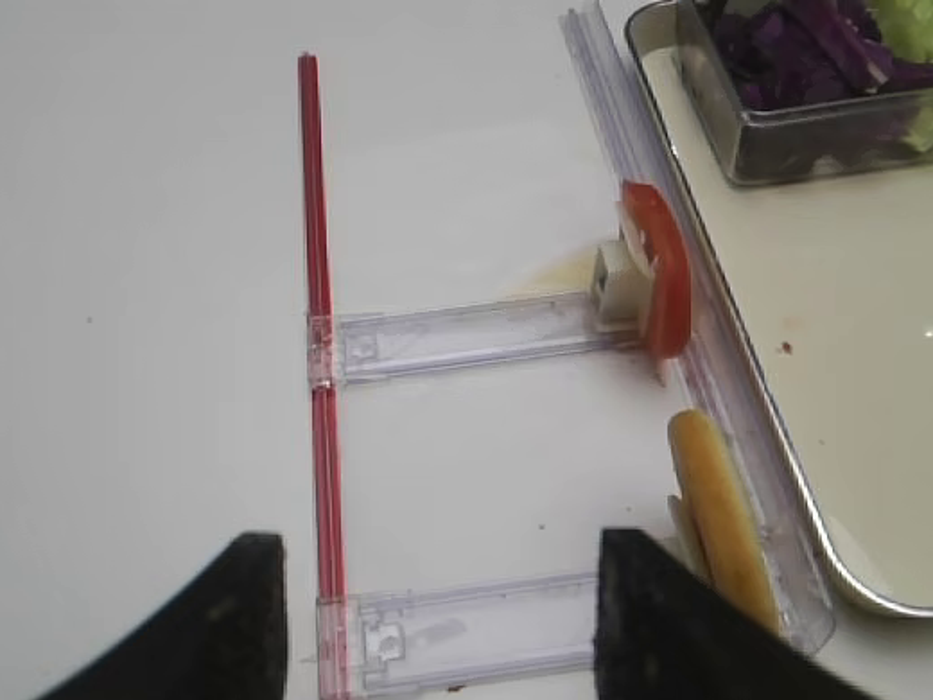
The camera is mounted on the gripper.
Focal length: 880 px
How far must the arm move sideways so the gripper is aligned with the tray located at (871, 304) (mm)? Right 201 mm
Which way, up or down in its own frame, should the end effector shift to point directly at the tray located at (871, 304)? Down
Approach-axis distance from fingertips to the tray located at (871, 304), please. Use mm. 287 mm
